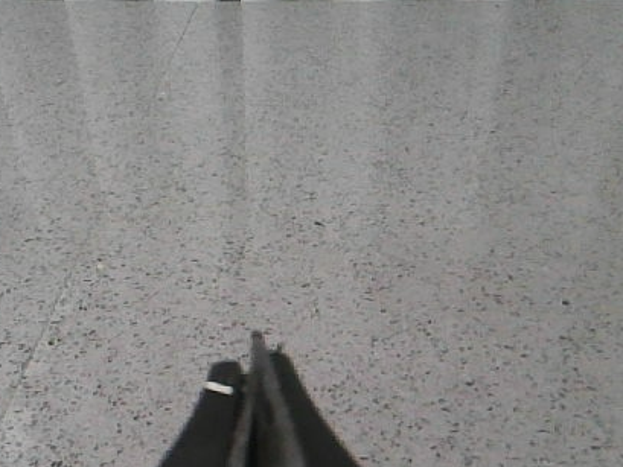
* **viewer distance to point (175, 87) (millimetres):** 544
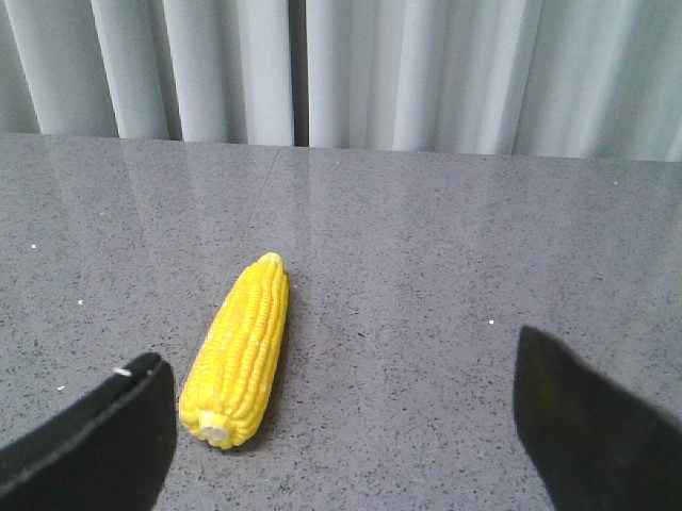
* **viewer distance to point (392, 424) (millimetres):** 340
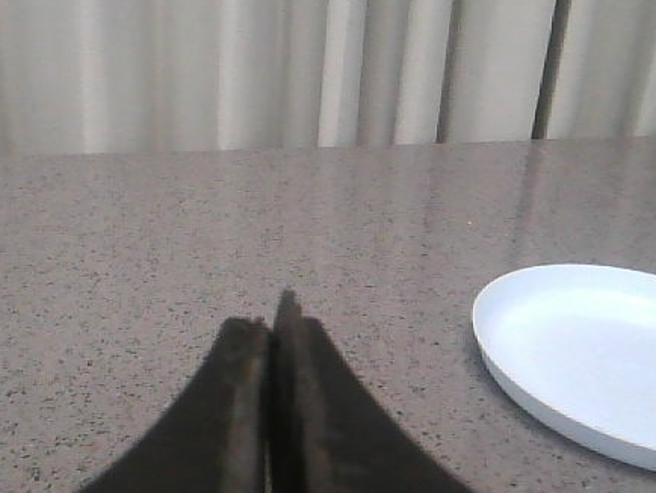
* **viewer distance to point (313, 239) (millimetres):** 570
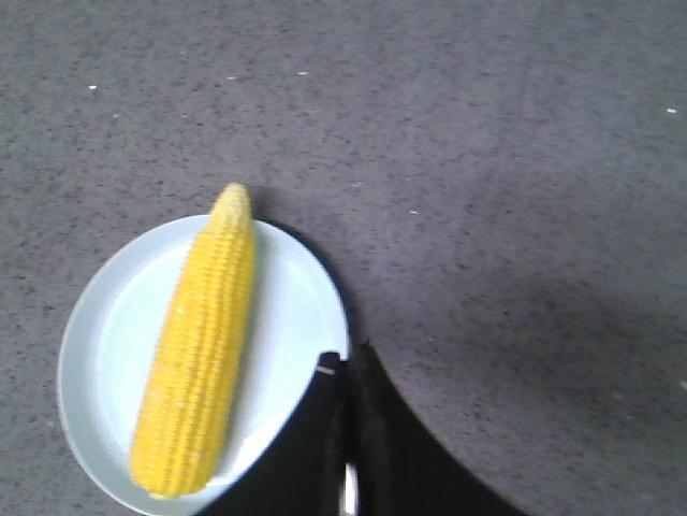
* **viewer distance to point (596, 144) (millimetres):** 344
